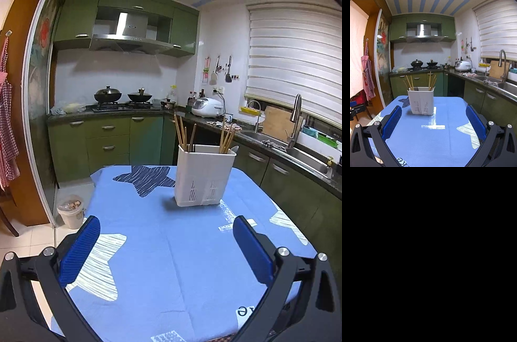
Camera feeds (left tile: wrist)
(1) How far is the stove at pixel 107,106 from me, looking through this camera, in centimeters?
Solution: 161.8 cm
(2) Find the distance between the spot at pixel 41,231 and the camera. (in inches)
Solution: 38.3 in
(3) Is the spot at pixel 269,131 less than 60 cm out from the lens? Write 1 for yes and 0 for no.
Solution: 0
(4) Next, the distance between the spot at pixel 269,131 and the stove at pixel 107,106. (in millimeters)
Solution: 1671 mm
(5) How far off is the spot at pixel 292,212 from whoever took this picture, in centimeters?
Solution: 72.1 cm
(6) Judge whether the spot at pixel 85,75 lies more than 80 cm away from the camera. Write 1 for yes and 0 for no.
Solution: 1
